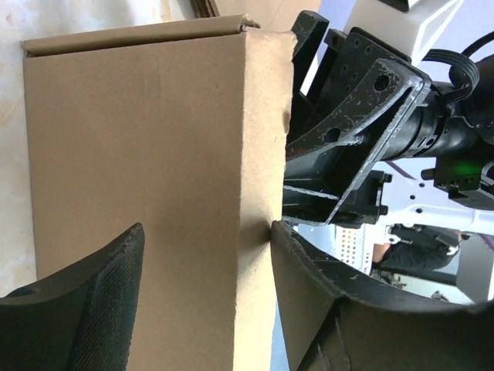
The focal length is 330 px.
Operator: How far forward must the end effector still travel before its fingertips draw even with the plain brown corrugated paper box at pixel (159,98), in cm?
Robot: 3.5 cm
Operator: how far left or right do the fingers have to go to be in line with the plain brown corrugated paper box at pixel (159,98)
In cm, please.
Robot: left: 2.1 cm
